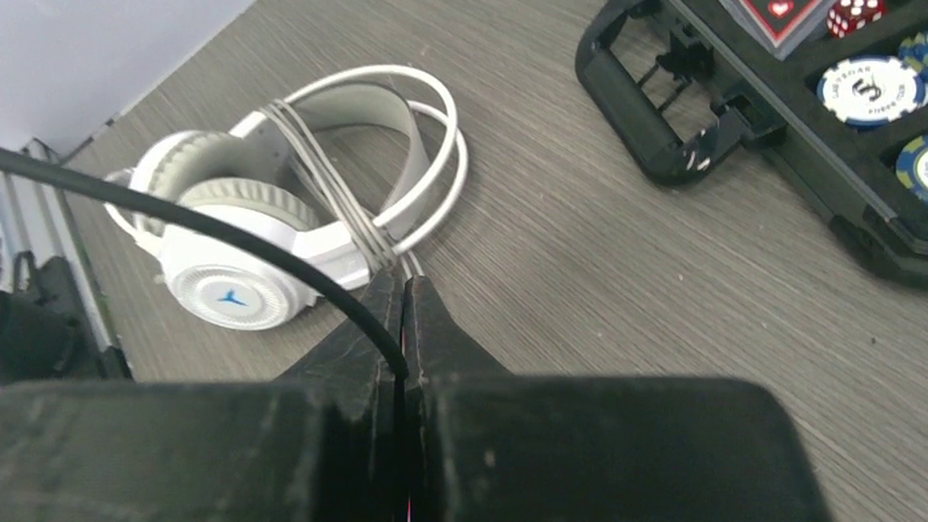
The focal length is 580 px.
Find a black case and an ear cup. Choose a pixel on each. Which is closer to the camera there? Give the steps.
Black case: at (920, 247), depth ≈ 22.9 cm
Ear cup: at (231, 191), depth ≈ 33.3 cm
Depths: 22.9 < 33.3
Answer: black case
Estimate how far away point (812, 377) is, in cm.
26.2
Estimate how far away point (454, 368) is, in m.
0.084
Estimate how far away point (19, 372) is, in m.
0.404
